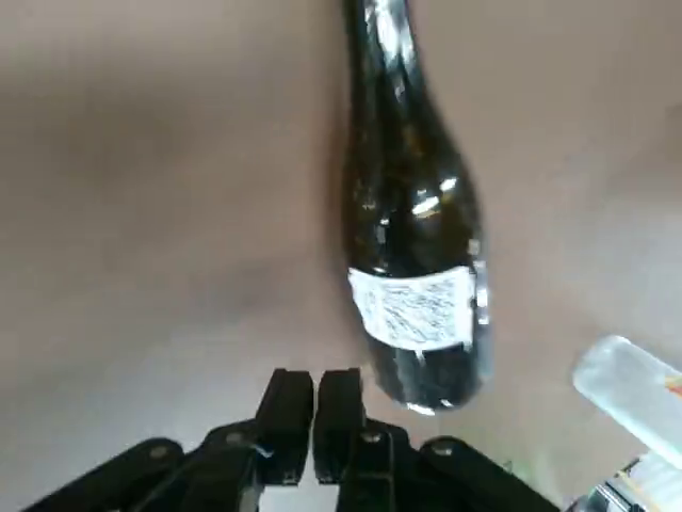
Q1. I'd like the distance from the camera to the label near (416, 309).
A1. 223 mm

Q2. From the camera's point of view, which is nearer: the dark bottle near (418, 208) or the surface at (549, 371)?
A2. the dark bottle near (418, 208)

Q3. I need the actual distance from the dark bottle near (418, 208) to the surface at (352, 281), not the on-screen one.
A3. 61 mm

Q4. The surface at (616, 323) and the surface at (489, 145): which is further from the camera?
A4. the surface at (616, 323)

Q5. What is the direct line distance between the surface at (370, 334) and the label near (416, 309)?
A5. 43 mm

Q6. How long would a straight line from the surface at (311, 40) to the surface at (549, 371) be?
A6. 451 mm

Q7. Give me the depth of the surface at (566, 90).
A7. 304 mm

